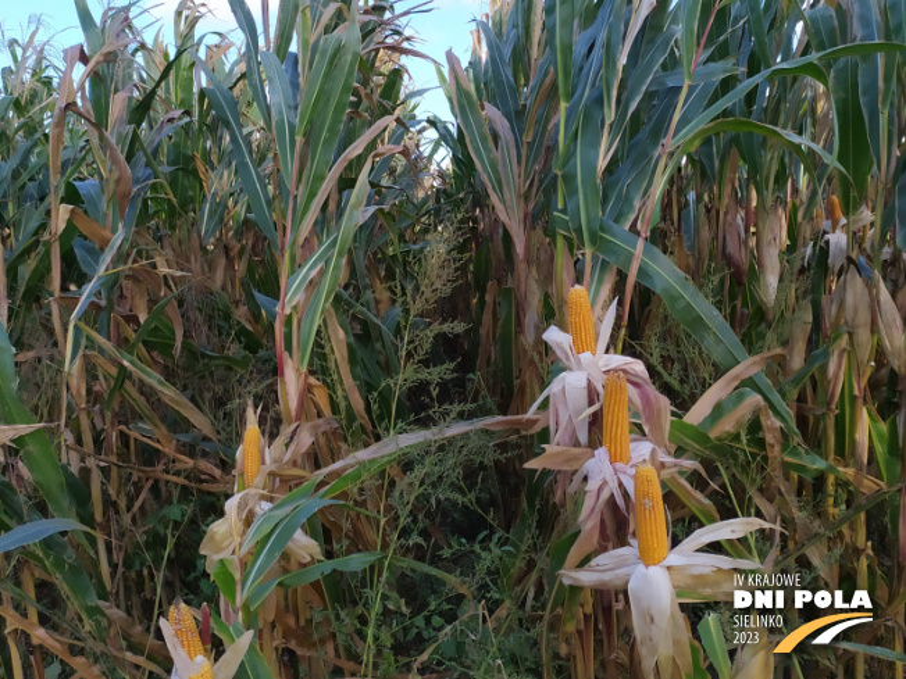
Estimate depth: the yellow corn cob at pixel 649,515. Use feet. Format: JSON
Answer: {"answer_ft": 4.8}
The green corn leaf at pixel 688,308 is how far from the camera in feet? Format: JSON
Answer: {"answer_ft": 5.6}
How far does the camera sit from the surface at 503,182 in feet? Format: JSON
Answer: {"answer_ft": 6.6}
